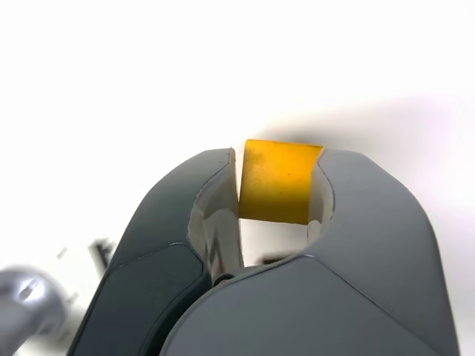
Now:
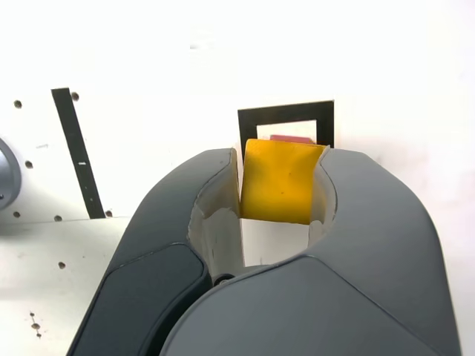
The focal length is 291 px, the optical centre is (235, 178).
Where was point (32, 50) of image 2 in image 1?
[72, 213]
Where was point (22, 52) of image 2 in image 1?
[64, 215]
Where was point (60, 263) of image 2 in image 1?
out of view
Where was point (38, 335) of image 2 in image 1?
out of view
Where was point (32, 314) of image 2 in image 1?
out of view
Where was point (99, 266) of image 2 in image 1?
out of view
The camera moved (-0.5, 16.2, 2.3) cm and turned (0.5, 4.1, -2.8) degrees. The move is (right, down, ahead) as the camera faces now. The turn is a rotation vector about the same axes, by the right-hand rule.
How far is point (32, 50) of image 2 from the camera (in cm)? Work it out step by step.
Same point in image 1: (72, 213)
Lens distortion: small
With the camera's turn undone = (72, 213) rotated by (-0.5, -4.1, 2.8) degrees = (42, 208)
Parallax in y = 208 - 50 = 158 px
Pixels from centre = 208 - 178 = 30 px
Depth = (focal length * move down - pixels from centre * move ahead) / parallax = (291 * 16.2 - 30 * 2.3) / 158 = (4714.2 - 69) / 158 = 4645.2 / 158 = 29.4 cm
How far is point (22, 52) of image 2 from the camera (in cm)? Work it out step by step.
Same point in image 1: (64, 215)
Lens distortion: small
With the camera's turn undone = (64, 215) rotated by (-0.5, -4.1, 2.8) degrees = (33, 210)
Parallax in y = 210 - 52 = 158 px
Pixels from centre = 210 - 178 = 32 px
Depth = (focal length * move down - pixels from centre * move ahead) / parallax = (291 * 16.2 - 32 * 2.3) / 158 = (4714.2 - 73.6) / 158 = 4640.6 / 158 = 29.4 cm
